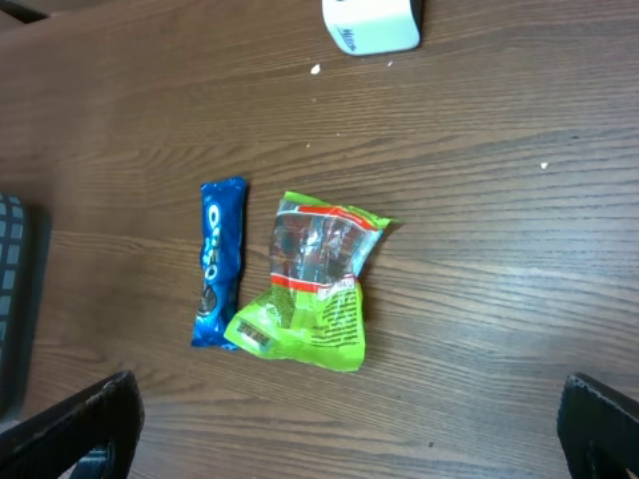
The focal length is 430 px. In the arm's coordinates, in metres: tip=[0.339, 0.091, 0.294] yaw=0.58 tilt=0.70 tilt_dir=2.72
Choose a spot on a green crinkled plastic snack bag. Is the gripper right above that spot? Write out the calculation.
Green crinkled plastic snack bag: pixel (300, 325)
Where the gripper would land: (497, 325)
Gap right in the picture ≈ -0.169 m
Gap up in the picture ≈ -0.001 m
Picture right, in the arm's axes = (cos(yaw), sin(yaw)) = (cos(0.58), sin(0.58)) = (0.836, 0.548)
Picture up, in the arm's axes = (-sin(yaw), cos(yaw)) = (-0.548, 0.836)
Move = gap right * picture right + gap up * picture up = -0.169 * (0.836, 0.548) + (-0.001) * (-0.548, 0.836) = (-0.141, -0.093) m
Target = tip + move = (0.339, 0.091) + (-0.141, -0.093) = (0.198, -0.002) m
Distance to move = sqrt((-0.141)^2 + (-0.093)^2) = 0.169 m
Lined up (within 0.02 m)? 0.169 >= 0.02, so no
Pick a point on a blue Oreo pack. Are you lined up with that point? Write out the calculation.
Blue Oreo pack: pixel (222, 193)
Where the gripper would land: (497, 325)
Gap right in the picture ≈ -0.288 m
Gap up in the picture ≈ 0.141 m
Picture right, in the arm's axes = (cos(yaw), sin(yaw)) = (cos(0.58), sin(0.58)) = (0.836, 0.548)
Picture up, in the arm's axes = (-sin(yaw), cos(yaw)) = (-0.548, 0.836)
Move = gap right * picture right + gap up * picture up = -0.288 * (0.836, 0.548) + 0.141 * (-0.548, 0.836) = (-0.318, -0.040) m
Target = tip + move = (0.339, 0.091) + (-0.318, -0.040) = (0.021, 0.051) m
Distance to move = sqrt((-0.318)^2 + (-0.040)^2) = 0.321 m
Lined up (within 0.02 m)? 0.321 >= 0.02, so no
